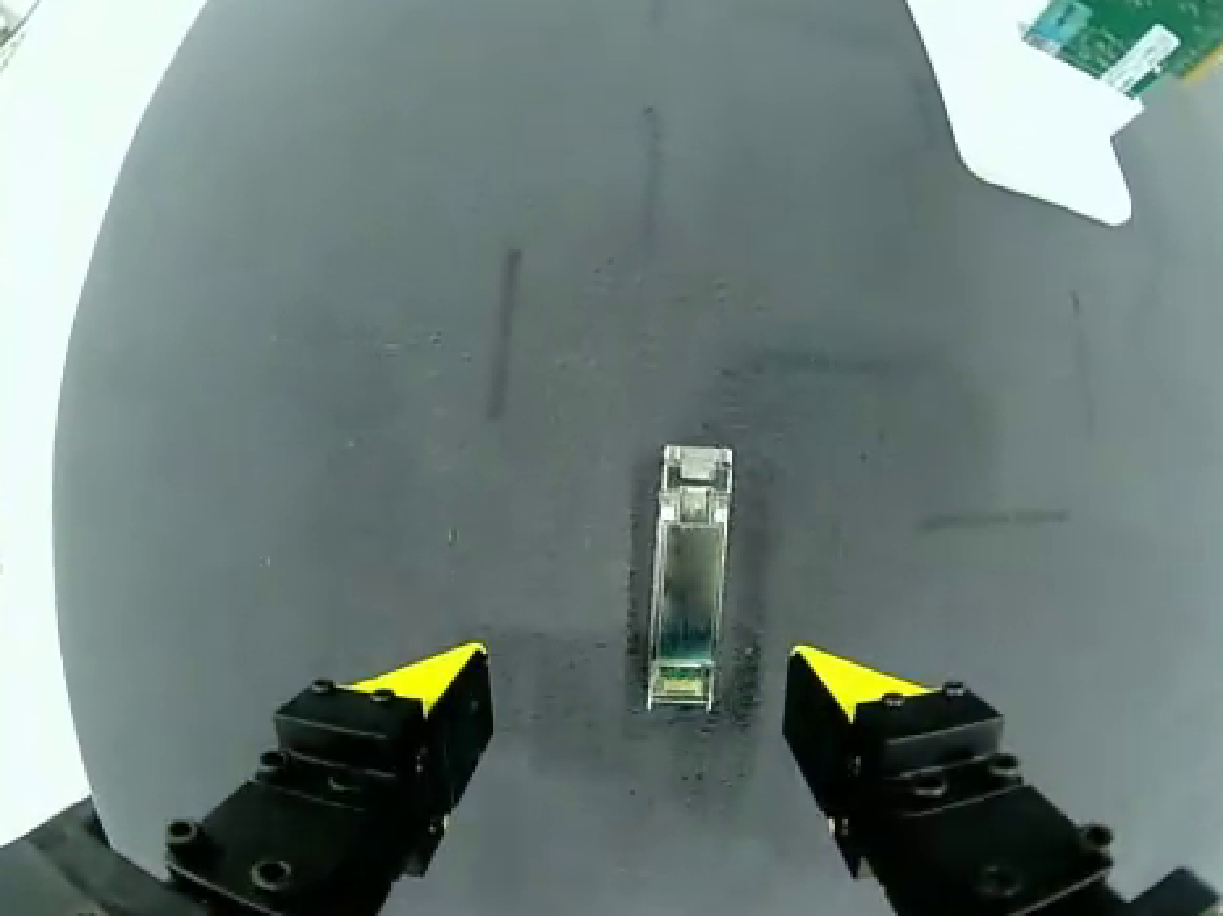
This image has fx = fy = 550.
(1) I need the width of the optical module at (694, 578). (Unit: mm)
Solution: Something like 15 millimetres.
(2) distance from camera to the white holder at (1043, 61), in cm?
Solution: About 13.8 centimetres.
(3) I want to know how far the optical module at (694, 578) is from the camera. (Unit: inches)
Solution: Maybe 4.5 inches.
